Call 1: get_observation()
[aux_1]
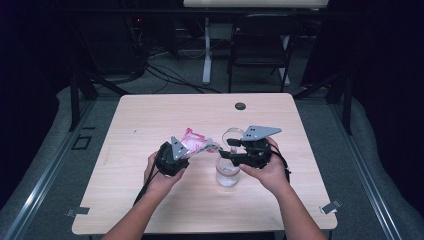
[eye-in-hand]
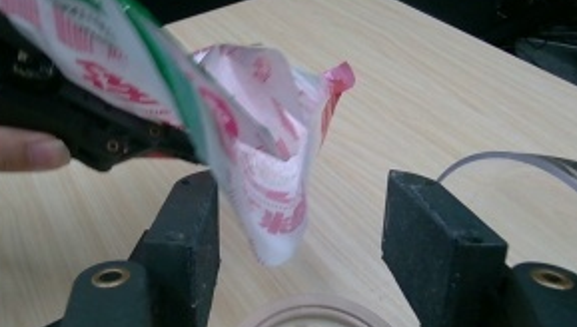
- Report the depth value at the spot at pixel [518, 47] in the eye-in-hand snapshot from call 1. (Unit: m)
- Depth: 1.720 m.
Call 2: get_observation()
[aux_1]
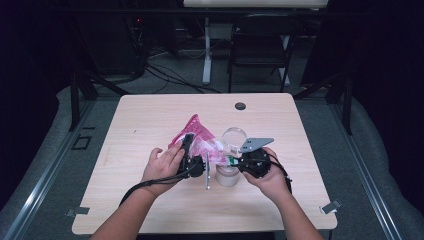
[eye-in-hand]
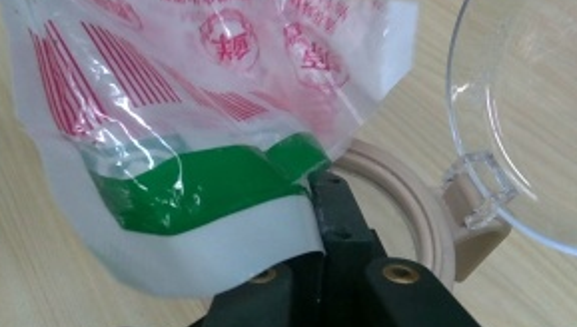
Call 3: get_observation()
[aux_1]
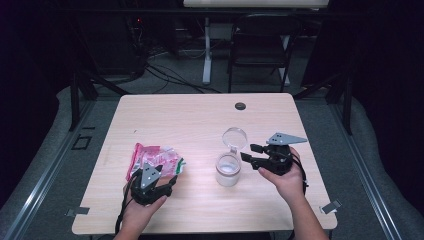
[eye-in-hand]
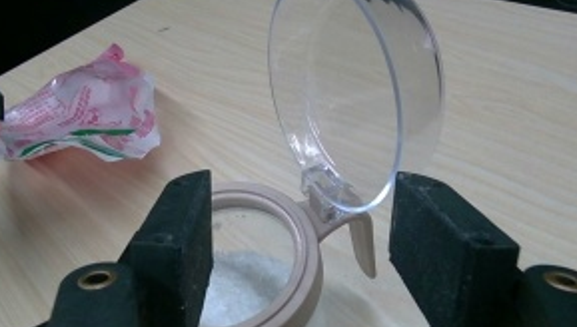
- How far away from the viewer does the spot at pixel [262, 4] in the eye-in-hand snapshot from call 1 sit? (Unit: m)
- 0.591 m.
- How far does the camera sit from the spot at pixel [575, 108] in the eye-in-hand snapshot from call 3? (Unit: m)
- 0.336 m from the camera.
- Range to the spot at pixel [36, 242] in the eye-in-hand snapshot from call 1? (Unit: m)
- 0.309 m from the camera.
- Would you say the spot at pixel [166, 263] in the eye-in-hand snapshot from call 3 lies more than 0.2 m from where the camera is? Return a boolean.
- False
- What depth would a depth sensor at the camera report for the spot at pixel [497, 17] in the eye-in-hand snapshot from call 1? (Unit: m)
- The camera is 1.632 m from the spot at pixel [497, 17] in the eye-in-hand snapshot from call 1.
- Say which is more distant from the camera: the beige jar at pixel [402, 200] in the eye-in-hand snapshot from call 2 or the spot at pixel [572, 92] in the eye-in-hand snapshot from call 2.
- The spot at pixel [572, 92] in the eye-in-hand snapshot from call 2 is further away.
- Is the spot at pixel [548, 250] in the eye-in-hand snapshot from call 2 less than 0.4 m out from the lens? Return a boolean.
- True
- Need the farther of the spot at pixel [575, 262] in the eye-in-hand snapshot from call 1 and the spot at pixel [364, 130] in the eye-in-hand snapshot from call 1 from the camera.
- The spot at pixel [364, 130] in the eye-in-hand snapshot from call 1 is further away.
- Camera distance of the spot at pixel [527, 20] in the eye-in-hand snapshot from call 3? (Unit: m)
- Roughly 0.429 m.
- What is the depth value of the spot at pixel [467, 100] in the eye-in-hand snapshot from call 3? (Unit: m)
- It's 0.358 m away.
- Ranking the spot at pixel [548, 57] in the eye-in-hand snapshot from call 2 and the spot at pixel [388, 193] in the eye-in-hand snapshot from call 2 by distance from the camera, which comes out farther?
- the spot at pixel [548, 57] in the eye-in-hand snapshot from call 2
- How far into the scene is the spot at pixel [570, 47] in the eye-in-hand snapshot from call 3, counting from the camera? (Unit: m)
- Looks like 0.391 m.
